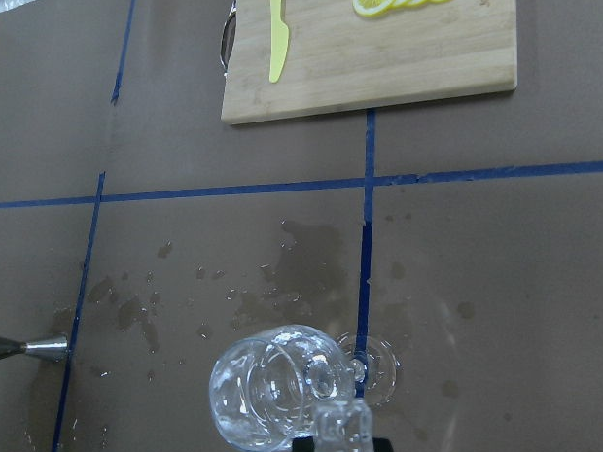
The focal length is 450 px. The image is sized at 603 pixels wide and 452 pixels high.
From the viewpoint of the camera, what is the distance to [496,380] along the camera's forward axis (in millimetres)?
379

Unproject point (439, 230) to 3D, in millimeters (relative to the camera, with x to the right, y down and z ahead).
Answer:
(130, 5, 425)

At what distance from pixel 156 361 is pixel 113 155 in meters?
0.303

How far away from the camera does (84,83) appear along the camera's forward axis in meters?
0.715

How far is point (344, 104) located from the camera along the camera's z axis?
48.3cm

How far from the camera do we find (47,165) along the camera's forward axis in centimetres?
71.0

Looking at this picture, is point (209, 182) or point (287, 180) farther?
point (209, 182)

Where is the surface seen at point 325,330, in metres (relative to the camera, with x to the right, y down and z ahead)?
(0.024, 0.106, 0.453)

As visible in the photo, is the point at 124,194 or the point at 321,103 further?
the point at 124,194

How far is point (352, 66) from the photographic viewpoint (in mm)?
487

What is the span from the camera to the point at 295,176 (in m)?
0.507

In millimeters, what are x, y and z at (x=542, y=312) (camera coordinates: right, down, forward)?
(201, 72, 375)

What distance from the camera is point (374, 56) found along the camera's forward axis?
47.7 cm

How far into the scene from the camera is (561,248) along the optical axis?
1.241ft

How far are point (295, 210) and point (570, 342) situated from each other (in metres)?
0.285

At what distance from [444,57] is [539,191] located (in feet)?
0.524

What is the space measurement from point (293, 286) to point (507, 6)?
13.65 inches

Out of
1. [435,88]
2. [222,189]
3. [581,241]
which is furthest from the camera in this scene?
[222,189]

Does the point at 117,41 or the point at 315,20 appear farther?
the point at 117,41

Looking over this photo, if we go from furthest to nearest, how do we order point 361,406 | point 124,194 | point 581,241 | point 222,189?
point 124,194 → point 222,189 → point 581,241 → point 361,406

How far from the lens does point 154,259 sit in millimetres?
571

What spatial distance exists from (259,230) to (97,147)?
32.2cm

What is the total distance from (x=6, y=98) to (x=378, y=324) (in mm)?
784
